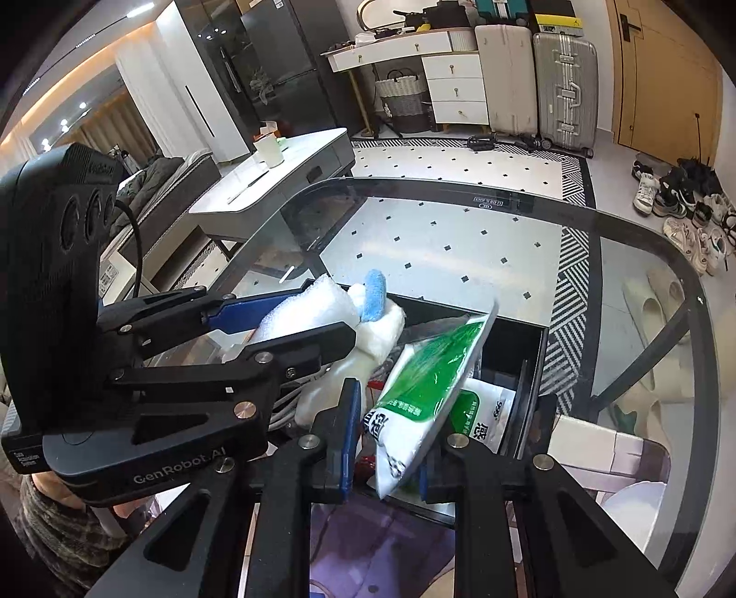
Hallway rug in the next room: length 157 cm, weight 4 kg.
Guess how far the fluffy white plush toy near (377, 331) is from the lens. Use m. Roughly 0.150 m.
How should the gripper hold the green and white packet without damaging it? Pinch it gently and evenly so the soft packaging doesn't tear or burst.
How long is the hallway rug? The hallway rug is 157 cm long.
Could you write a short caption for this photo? Black robotic grippers hold a fluffy white item and a green and white packet over a glass-topped table.
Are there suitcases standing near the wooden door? Yes, there are.
